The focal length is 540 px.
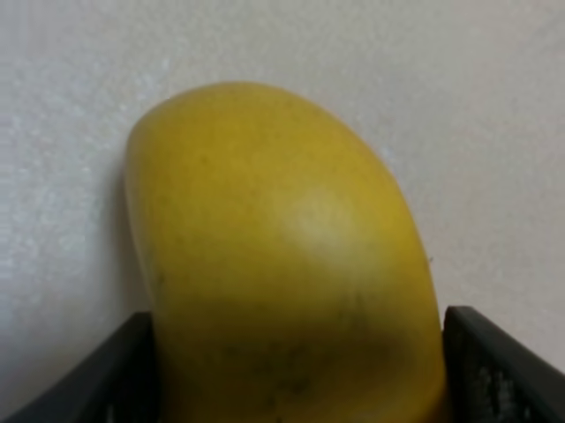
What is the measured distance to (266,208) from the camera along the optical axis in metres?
0.09

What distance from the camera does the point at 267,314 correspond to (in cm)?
8.8

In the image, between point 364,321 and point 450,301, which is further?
point 450,301

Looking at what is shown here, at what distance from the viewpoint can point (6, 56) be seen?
131 millimetres

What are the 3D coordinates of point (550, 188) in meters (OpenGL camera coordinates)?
(0.076, 0.007, -0.155)

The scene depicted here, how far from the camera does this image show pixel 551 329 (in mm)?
163

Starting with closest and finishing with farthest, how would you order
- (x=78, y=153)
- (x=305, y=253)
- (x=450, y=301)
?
(x=305, y=253), (x=78, y=153), (x=450, y=301)

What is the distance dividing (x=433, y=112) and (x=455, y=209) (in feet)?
0.09

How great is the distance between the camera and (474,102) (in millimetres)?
149

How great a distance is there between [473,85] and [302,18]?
0.165ft

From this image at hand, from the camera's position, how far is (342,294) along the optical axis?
0.295ft

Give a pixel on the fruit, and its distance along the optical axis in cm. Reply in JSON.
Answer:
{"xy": [274, 256], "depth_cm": 8.8}

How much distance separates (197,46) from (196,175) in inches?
2.23

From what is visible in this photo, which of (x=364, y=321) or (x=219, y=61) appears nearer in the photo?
(x=364, y=321)

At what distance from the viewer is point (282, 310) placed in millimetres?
88

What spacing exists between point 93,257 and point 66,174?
2.3 centimetres

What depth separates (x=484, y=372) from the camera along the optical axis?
4.20 inches

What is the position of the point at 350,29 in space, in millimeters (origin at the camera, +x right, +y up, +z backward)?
(17, 48, -141)
